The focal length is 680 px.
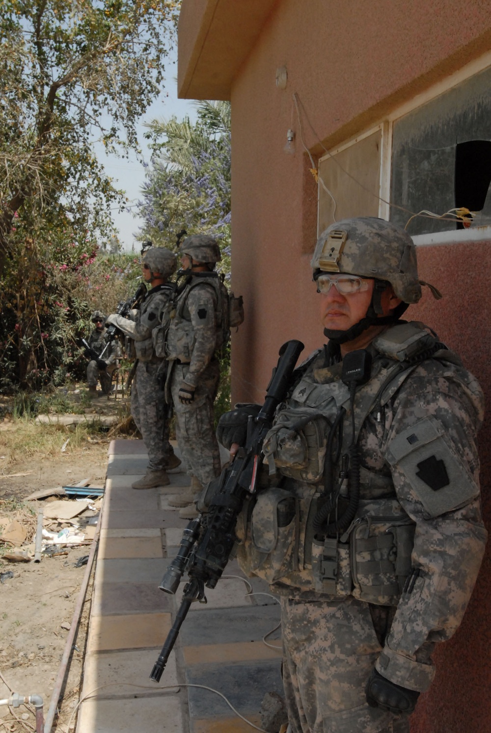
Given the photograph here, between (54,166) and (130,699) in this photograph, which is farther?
(54,166)

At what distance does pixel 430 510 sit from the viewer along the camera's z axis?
5.02 ft

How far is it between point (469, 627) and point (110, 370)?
29.9ft

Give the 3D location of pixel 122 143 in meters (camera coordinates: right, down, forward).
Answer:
(-1.81, -3.28, 10.05)

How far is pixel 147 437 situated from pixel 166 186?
9228 millimetres

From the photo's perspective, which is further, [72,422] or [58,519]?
[72,422]

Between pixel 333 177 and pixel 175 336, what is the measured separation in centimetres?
181

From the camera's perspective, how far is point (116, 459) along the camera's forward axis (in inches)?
268

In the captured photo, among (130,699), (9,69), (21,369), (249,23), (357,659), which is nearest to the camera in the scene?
(357,659)

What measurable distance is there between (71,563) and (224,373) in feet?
11.6

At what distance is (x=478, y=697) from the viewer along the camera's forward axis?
6.00 feet

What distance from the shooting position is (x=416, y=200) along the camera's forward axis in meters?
2.53

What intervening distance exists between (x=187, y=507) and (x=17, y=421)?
15.9 feet

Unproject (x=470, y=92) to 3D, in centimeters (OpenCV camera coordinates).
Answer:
(70, -85, 213)

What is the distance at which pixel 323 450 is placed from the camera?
1740 mm

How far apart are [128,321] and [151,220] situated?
782 centimetres

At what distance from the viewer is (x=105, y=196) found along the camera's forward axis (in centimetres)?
996

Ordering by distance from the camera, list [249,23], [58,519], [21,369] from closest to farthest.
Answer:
[249,23] < [58,519] < [21,369]

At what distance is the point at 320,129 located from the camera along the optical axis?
11.2 ft

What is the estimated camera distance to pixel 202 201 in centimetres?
1238

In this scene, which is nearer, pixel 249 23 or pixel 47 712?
pixel 47 712

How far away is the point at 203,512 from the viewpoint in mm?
2062

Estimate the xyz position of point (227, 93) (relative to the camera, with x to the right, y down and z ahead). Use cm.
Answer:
(-18, -269, 673)
